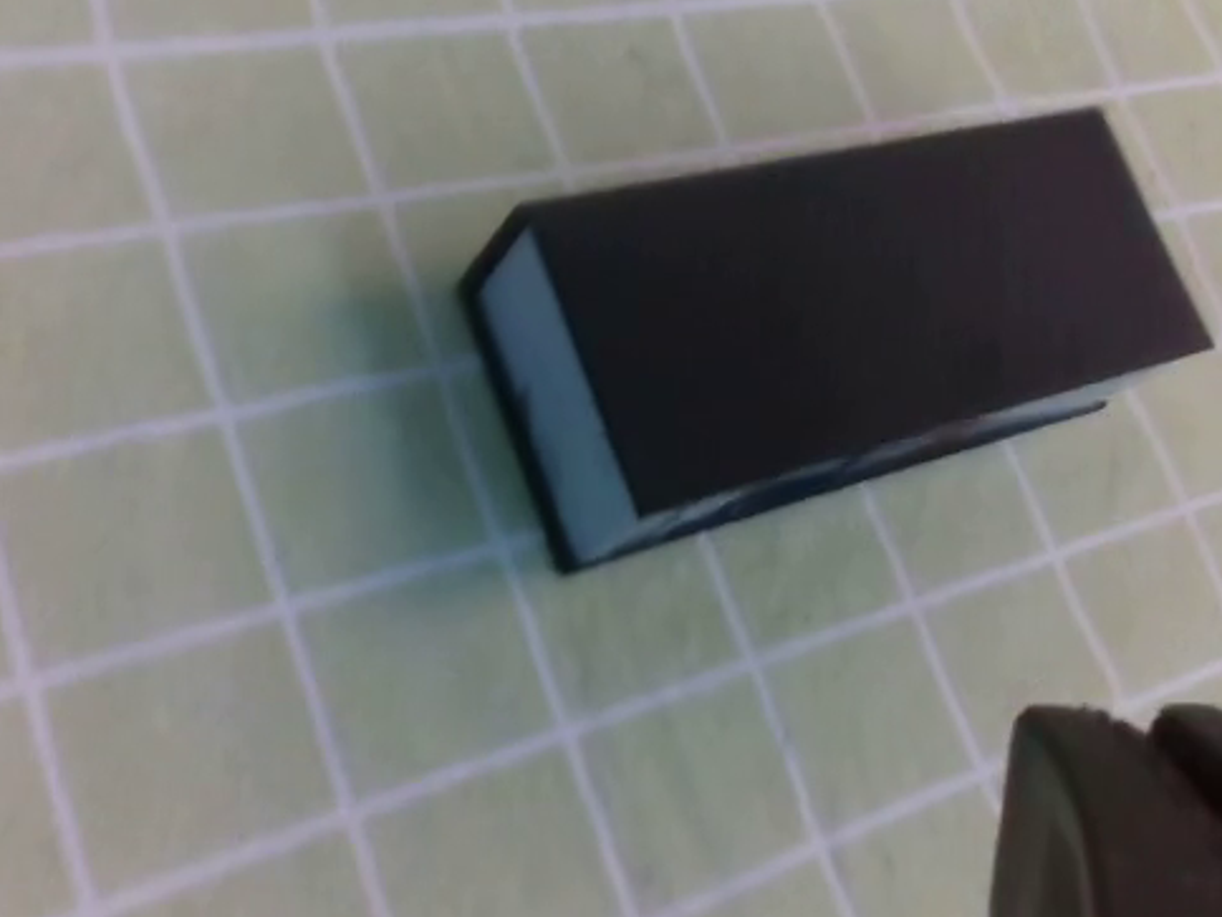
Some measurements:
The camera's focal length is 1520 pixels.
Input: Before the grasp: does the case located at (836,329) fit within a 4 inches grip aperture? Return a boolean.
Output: True
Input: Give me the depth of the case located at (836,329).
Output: 0.317 metres
